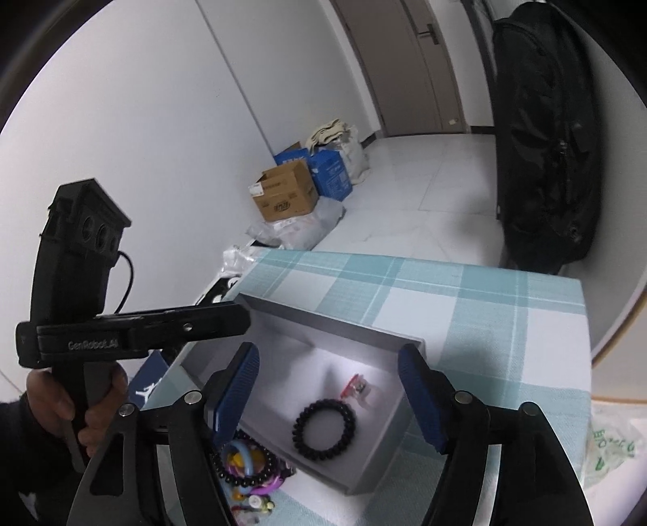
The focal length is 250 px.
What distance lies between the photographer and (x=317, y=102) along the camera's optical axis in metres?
1.447

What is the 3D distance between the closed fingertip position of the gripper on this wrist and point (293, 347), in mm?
120

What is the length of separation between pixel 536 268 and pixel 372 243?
74.1cm

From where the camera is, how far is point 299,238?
106.2 cm

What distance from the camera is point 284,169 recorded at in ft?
3.536

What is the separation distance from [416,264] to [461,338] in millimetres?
105

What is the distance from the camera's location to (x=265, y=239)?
1.168 m

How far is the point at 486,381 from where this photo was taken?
151 millimetres

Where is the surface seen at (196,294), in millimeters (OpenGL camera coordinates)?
(-611, -61, -1032)

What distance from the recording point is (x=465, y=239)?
0.852m

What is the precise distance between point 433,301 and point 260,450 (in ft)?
0.662

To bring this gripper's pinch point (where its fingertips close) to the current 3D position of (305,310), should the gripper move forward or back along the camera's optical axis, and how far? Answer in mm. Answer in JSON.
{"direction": "forward", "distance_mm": 56}

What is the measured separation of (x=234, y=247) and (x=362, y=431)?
3.607ft

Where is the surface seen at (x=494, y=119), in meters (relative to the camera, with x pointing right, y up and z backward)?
(0.539, 0.529, -0.551)

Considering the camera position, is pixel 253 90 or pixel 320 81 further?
pixel 320 81

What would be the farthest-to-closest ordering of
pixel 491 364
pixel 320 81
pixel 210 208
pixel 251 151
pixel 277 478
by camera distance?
pixel 320 81 > pixel 251 151 > pixel 210 208 > pixel 491 364 > pixel 277 478

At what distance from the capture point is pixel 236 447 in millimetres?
149

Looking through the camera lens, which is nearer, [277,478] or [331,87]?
[277,478]

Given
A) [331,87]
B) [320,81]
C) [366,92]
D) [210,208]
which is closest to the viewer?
[210,208]

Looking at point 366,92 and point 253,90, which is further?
point 366,92

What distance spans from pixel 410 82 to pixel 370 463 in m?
2.478

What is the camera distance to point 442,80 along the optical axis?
56.56 inches

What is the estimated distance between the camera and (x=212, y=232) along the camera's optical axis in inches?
41.37

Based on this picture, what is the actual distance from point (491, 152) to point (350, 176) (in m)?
1.051

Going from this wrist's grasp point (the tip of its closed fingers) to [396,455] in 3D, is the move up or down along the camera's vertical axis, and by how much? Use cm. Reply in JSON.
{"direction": "down", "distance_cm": 8.5}

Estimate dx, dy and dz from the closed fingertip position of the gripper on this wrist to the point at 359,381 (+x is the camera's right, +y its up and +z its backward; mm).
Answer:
(22, -39, -47)

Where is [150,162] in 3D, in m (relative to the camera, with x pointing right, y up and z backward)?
(-0.727, 0.482, -0.734)
